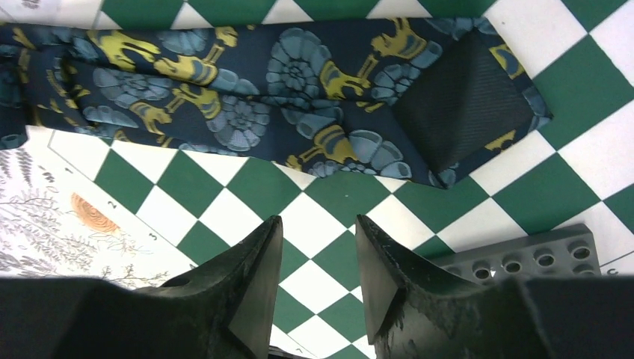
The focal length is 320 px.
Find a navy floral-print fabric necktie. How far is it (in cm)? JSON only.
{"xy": [390, 97], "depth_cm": 15.4}
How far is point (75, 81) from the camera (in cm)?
17.7
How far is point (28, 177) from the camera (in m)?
0.24
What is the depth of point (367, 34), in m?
0.14
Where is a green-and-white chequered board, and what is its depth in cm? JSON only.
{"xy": [555, 183], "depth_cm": 16.3}
